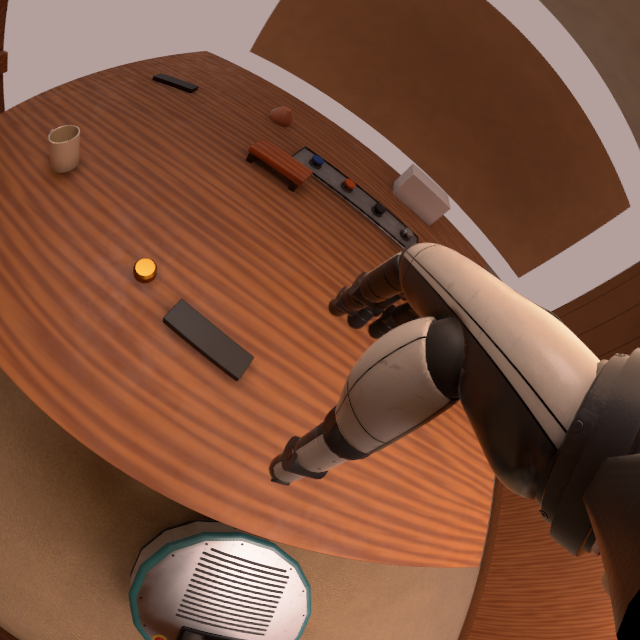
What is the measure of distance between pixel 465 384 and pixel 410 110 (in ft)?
15.407

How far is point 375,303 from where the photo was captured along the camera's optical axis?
222 mm

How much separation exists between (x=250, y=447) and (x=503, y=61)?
193.39 inches

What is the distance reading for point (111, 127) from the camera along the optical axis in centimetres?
49.7

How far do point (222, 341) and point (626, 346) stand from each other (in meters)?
4.168

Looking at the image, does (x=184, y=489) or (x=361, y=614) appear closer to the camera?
(x=184, y=489)

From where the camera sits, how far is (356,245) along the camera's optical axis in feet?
2.579

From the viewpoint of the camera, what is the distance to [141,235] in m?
0.457

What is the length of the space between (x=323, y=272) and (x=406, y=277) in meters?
0.534

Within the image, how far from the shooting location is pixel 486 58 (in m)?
2.281

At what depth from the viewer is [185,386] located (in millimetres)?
406

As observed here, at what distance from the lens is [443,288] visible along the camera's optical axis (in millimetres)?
111

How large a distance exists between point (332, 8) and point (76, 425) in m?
5.053

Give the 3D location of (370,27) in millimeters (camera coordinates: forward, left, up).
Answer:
(2483, -707, 4093)

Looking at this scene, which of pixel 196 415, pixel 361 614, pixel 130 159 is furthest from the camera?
pixel 361 614

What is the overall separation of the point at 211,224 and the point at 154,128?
15.50 inches

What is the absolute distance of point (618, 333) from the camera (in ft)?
7.224

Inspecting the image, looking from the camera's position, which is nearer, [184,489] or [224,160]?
[184,489]

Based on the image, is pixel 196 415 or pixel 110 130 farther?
pixel 110 130

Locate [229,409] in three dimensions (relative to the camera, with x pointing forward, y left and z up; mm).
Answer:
(429, 145, -143)

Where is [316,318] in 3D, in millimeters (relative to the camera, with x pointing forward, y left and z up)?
(601, 7, 3)

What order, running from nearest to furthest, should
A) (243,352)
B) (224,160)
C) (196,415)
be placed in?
(196,415) → (243,352) → (224,160)

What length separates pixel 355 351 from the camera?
621mm
